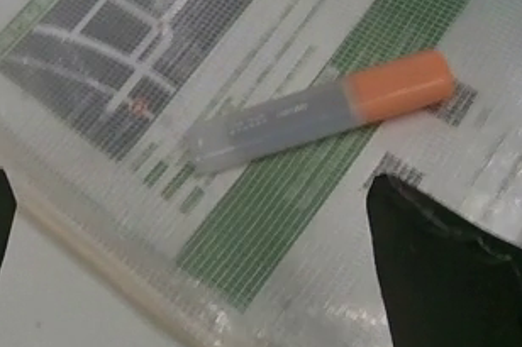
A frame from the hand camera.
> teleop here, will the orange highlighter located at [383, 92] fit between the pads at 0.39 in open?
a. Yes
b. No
b
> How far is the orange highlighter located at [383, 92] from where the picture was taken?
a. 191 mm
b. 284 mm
b
